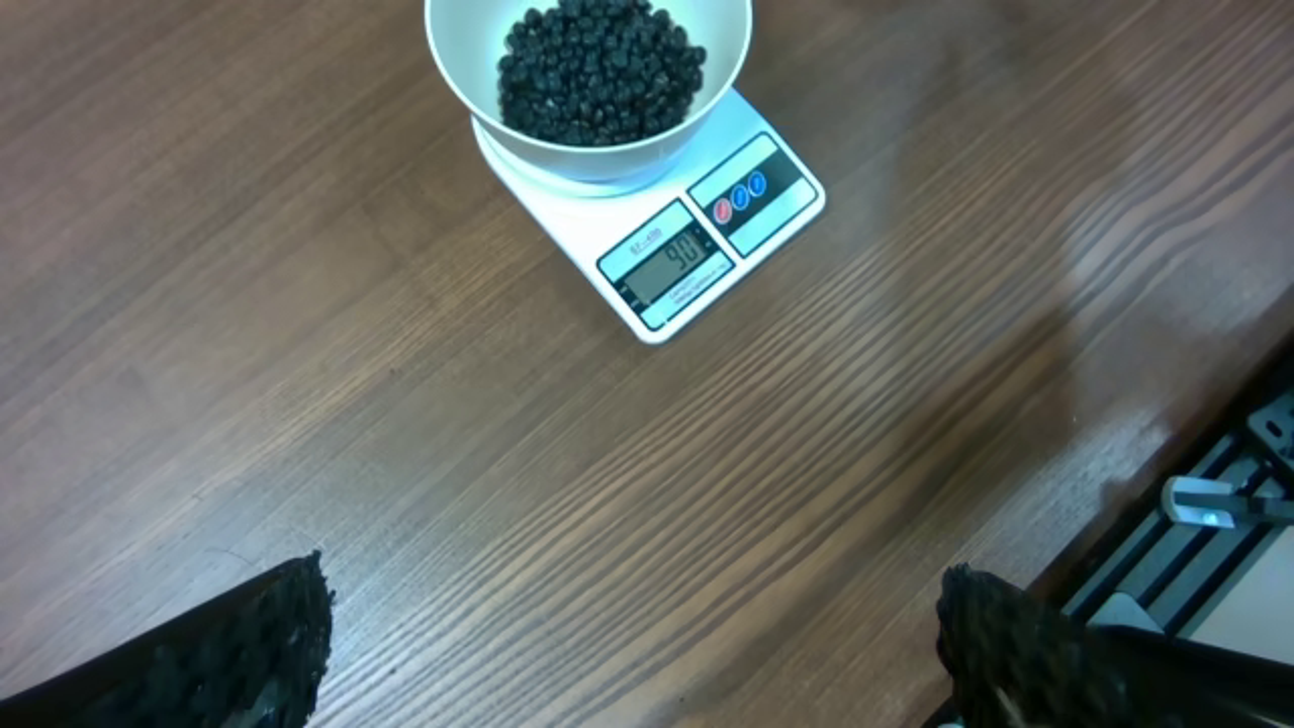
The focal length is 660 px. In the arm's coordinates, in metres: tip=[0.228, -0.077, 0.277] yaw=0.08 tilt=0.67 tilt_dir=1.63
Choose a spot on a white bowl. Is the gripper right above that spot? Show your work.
White bowl: at (470, 67)
Spot straight below the gripper: (640, 533)
Gap right in the image ≈ -0.097 m
Gap up in the image ≈ 0.253 m
Image right, in the arm's axes = (cos(yaw), sin(yaw)) = (cos(0.08), sin(0.08)) = (0.997, 0.080)
Image up, in the arm's axes = (-sin(yaw), cos(yaw)) = (-0.080, 0.997)
Move = gap right · image right + gap up · image up = -0.097 · (0.997, 0.080) + 0.253 · (-0.080, 0.997) = (-0.117, 0.244) m
Target = tip + move = (0.228, -0.077) + (-0.117, 0.244) = (0.111, 0.167) m
Length of the move = √((-0.117)² + 0.244²) = 0.271 m
Lined up (within 0.02 m)? 0.271 ≥ 0.02, so no
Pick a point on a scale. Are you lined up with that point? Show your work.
Scale: at (668, 233)
Spot straight below the gripper: (640, 533)
Gap right in the image ≈ 0.016 m
Gap up in the image ≈ 0.175 m
Image right, in the arm's axes = (cos(yaw), sin(yaw)) = (cos(0.08), sin(0.08)) = (0.997, 0.080)
Image up, in the arm's axes = (-sin(yaw), cos(yaw)) = (-0.080, 0.997)
Move = gap right · image right + gap up · image up = 0.016 · (0.997, 0.080) + 0.175 · (-0.080, 0.997) = (0.002, 0.176) m
Target = tip + move = (0.228, -0.077) + (0.002, 0.176) = (0.230, 0.099) m
Length of the move = √(0.002² + 0.176²) = 0.176 m
Lined up (within 0.02 m)? 0.176 ≥ 0.02, so no
